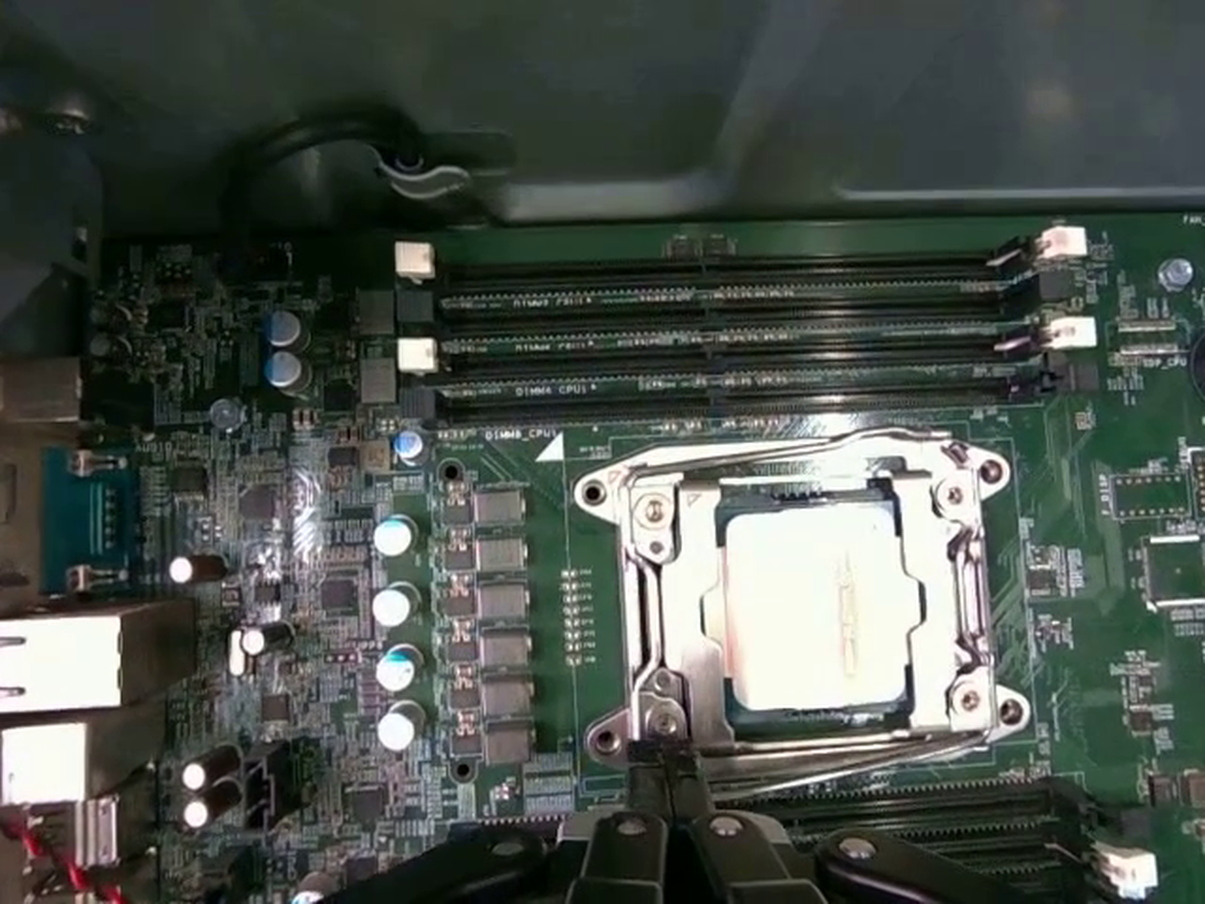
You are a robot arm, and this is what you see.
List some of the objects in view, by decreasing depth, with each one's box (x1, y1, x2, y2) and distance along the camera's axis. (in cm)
green motherboard: [85, 213, 1205, 902]; 16.7 cm
black cable: [220, 107, 424, 247]; 13.8 cm

